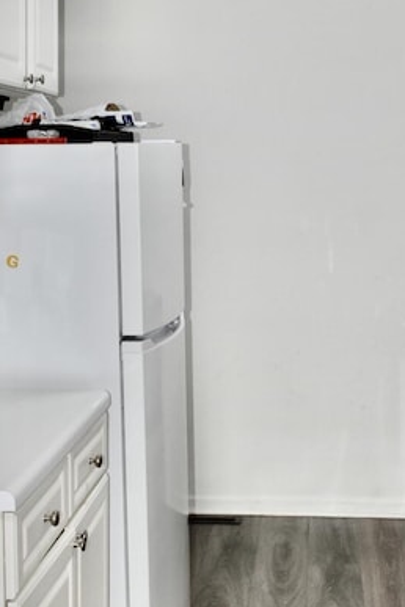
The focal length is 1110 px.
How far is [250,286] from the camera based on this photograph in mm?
4439

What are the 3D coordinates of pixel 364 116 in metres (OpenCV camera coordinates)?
(0.64, -0.74, 4.32)

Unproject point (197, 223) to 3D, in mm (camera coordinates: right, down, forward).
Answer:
(-19, -320, 4431)

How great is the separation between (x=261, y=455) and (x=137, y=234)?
6.22ft

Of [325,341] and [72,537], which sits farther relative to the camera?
[325,341]

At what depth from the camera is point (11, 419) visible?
254 cm

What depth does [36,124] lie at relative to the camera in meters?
2.97

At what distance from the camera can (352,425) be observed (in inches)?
176

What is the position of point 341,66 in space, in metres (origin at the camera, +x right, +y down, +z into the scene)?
(0.55, -0.93, 4.31)

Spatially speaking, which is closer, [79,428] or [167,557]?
[79,428]

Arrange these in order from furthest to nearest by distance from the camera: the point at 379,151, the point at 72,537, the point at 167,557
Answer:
the point at 379,151, the point at 167,557, the point at 72,537

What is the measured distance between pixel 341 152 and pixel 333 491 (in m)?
1.38

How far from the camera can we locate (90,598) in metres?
2.67

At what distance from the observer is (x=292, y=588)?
3779 mm

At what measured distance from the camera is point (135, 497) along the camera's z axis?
2919mm

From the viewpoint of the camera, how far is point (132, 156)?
2.82 metres

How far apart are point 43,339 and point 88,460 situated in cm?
41

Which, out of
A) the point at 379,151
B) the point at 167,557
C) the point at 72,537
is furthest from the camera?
the point at 379,151

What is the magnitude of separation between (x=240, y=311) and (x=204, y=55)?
40.2 inches

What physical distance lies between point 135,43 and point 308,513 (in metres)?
2.01

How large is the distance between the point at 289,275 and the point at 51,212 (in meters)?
1.71

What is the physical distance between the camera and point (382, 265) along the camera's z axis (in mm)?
4379
